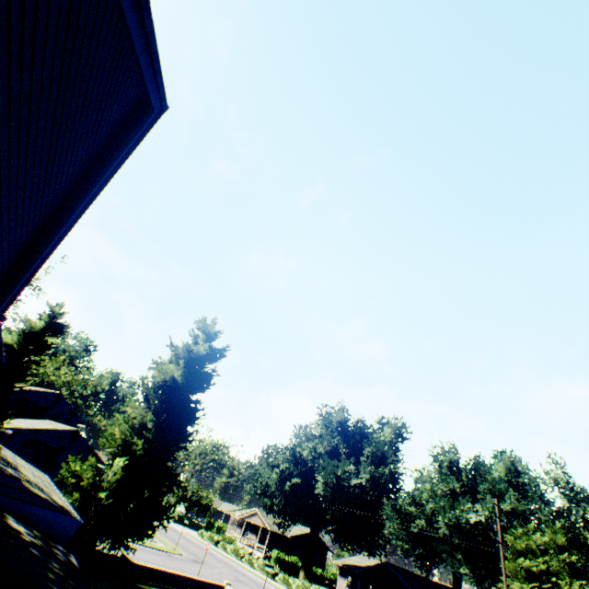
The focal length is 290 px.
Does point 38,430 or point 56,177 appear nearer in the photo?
point 56,177

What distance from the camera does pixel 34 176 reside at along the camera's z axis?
5297 millimetres

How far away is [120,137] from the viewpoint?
271 inches

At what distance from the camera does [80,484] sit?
16.8 meters

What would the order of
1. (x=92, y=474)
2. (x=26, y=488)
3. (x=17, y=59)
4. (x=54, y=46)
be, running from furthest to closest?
1. (x=92, y=474)
2. (x=26, y=488)
3. (x=54, y=46)
4. (x=17, y=59)

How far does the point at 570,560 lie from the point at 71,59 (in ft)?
205

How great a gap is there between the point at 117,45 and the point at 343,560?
68369 mm

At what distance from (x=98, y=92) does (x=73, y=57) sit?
47.0 inches

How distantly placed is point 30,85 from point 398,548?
245 feet

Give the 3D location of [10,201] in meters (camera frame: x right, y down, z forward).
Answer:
(-5.04, -1.66, 5.23)

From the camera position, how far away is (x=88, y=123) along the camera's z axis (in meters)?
5.55

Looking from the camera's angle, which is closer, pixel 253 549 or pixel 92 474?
pixel 92 474

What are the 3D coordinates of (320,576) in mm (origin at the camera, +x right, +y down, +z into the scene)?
(4442, 47771, 49875)

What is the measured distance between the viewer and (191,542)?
4103cm

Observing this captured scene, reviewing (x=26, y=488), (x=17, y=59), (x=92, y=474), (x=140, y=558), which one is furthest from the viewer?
(x=140, y=558)

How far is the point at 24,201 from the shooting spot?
563 centimetres

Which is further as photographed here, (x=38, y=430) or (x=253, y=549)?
(x=253, y=549)

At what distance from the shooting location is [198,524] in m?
62.1

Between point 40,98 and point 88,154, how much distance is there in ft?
9.04

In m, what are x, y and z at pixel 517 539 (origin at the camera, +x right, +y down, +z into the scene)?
(23.63, 25.97, 31.19)

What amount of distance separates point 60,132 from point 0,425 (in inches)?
1405

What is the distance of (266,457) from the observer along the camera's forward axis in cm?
4947

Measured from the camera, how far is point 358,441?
45094 mm
